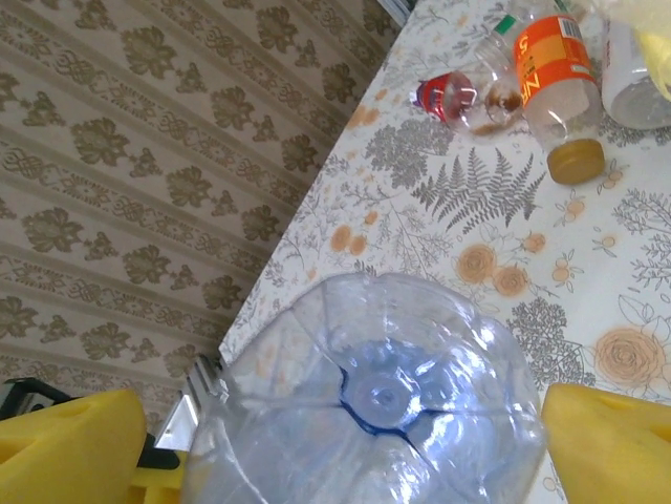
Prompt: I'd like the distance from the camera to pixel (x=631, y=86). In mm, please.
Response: About 287 mm

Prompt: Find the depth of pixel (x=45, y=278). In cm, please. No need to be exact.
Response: About 58 cm

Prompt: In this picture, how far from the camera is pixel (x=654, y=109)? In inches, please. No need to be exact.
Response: About 12 in

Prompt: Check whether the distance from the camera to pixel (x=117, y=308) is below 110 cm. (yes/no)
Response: Yes

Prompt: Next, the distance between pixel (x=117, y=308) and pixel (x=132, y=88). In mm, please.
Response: About 332 mm

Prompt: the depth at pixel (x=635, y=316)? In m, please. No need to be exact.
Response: About 0.28 m

